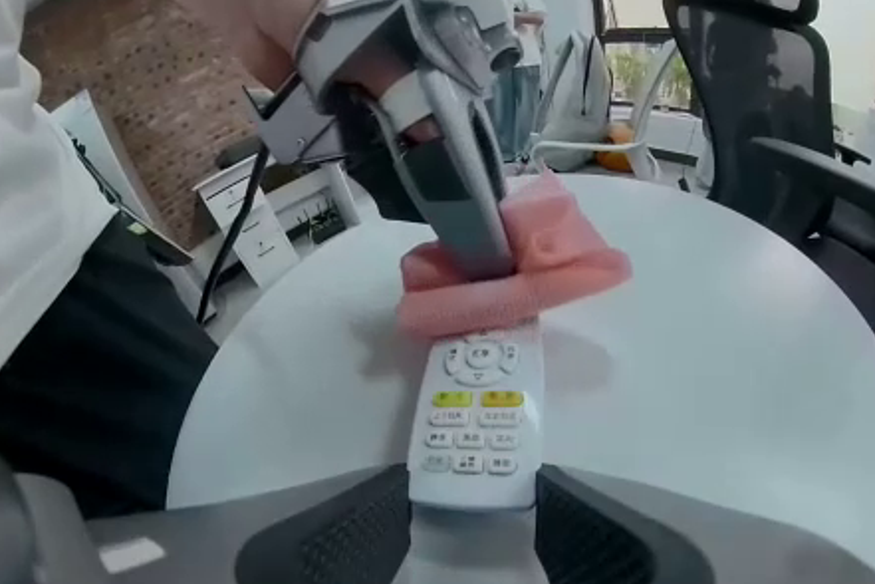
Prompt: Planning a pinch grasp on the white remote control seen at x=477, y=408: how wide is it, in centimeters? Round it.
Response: ~5 cm

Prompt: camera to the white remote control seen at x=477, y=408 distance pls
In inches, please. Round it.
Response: ~5 in

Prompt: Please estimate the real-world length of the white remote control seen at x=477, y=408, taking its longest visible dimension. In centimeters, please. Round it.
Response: ~7 cm

